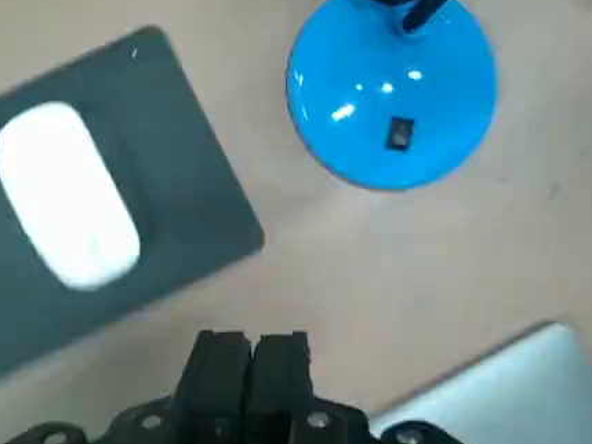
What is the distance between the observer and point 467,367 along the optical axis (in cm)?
36.8

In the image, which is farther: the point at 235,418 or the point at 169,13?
the point at 169,13

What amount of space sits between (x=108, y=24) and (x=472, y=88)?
0.24 m

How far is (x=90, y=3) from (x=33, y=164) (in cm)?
11.2

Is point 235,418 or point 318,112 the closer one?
point 235,418

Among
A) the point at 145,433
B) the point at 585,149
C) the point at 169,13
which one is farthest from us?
the point at 585,149

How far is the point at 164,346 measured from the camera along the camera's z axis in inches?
13.69

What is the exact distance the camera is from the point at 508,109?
0.36m

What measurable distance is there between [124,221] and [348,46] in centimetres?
17.8

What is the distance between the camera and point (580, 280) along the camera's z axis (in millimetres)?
373

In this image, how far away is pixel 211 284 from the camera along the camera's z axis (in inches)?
13.73

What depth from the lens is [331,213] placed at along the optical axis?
1.162 feet

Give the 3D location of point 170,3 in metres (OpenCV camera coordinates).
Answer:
(-0.082, -0.142, 0.337)

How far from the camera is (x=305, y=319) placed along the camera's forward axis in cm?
35.6

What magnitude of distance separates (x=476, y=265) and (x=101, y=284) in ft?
0.81

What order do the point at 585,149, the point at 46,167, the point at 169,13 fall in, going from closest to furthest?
1. the point at 46,167
2. the point at 169,13
3. the point at 585,149

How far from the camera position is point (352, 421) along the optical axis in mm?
104

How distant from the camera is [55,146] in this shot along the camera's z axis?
12.22 inches

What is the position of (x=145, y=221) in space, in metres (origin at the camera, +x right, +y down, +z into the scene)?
(-0.097, -0.001, 0.343)

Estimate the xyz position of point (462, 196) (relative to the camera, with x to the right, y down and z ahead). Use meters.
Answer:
(0.113, -0.017, 0.362)

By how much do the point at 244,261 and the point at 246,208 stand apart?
34 mm

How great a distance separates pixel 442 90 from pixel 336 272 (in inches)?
5.46

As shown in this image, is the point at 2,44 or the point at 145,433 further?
the point at 2,44
